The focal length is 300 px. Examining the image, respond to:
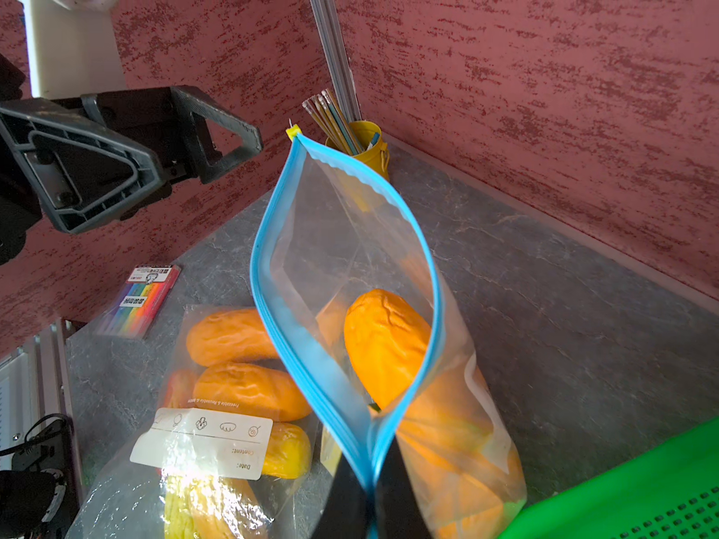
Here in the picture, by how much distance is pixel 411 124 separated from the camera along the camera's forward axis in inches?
24.37

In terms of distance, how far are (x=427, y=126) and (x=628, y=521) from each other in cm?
58.4

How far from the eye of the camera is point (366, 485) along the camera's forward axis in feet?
0.224

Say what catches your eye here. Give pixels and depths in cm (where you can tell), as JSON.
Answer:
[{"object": "orange mango", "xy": [385, 341]}, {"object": "yellow pencil cup", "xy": [366, 139], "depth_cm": 52.6}]

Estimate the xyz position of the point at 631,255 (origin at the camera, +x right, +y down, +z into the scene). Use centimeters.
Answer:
(38.9, -1.9, 41.4)

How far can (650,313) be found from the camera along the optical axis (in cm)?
35.9

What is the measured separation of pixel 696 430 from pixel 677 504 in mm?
96

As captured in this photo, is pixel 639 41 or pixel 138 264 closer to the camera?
pixel 639 41

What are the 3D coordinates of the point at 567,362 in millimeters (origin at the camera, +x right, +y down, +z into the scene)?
(250, 104, 354)

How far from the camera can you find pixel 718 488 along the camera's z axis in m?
0.264

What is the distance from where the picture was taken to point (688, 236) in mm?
341

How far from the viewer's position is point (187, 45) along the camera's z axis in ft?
1.650

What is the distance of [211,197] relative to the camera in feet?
2.178

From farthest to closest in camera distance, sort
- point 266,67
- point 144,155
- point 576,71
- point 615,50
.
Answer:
point 266,67
point 576,71
point 615,50
point 144,155

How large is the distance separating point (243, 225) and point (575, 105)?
1.889 feet

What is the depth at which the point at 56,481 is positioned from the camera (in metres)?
0.415

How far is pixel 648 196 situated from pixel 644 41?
164 millimetres

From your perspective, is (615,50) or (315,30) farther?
(315,30)
